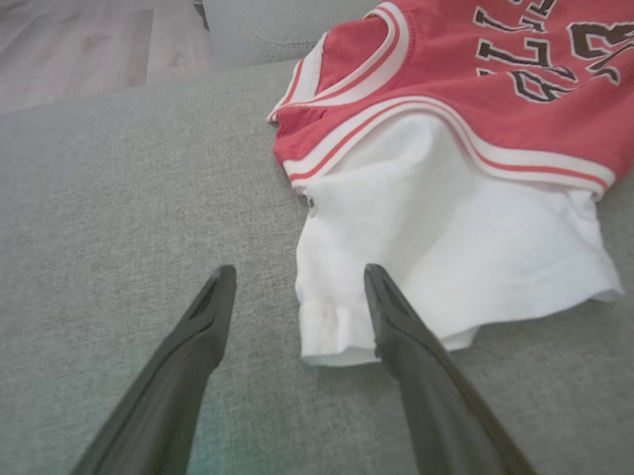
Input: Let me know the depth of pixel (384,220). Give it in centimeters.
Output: 12 cm
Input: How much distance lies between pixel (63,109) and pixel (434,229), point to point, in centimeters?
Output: 29 cm
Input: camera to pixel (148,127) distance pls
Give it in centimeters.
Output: 21 cm
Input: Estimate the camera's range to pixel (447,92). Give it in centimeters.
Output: 18 cm
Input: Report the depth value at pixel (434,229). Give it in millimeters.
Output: 129 mm
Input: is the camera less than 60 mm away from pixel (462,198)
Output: nope
